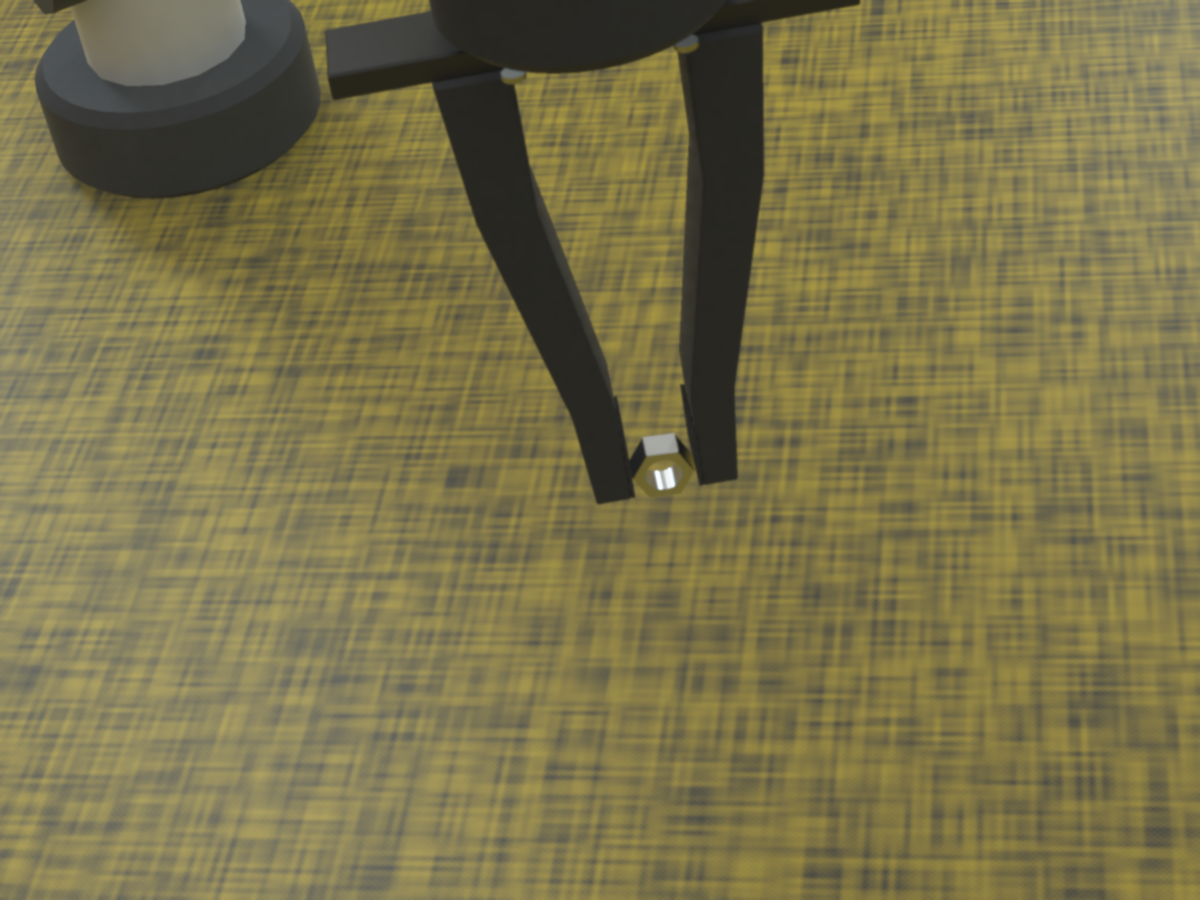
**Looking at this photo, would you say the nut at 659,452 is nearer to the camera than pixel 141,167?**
Yes.

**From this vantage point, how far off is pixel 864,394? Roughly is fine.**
709mm from the camera.

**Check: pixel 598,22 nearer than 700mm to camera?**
Yes.

